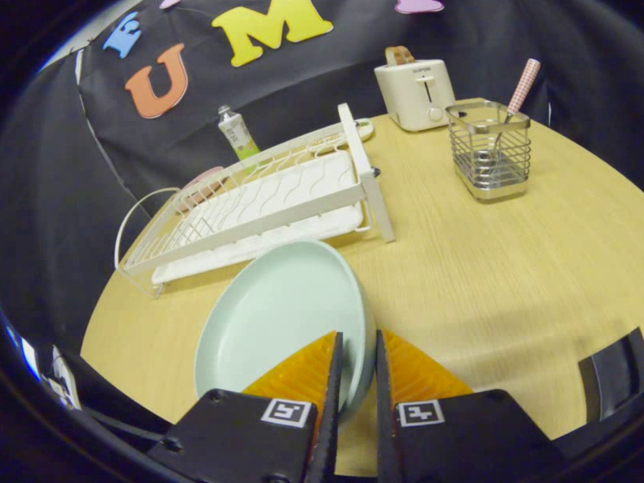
### The wooden table @ (523,276) is how far from the camera?
Options: 7 centimetres | 10 centimetres | 5 centimetres | 16 centimetres
16 centimetres

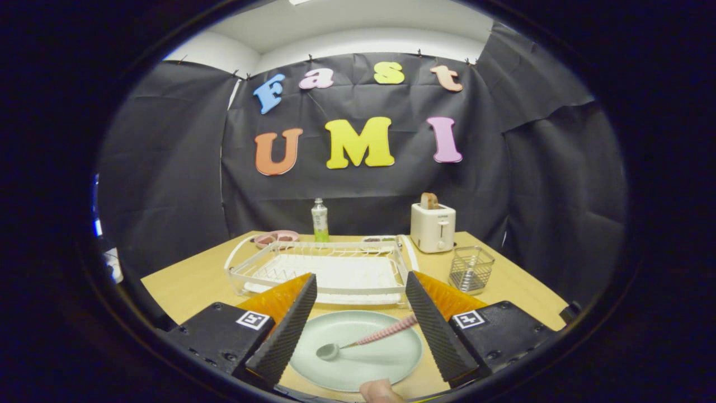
### The white dish rack @ (319,269) is how far from the camera?
Options: 46 centimetres | 24 centimetres | 6 centimetres | 12 centimetres
46 centimetres

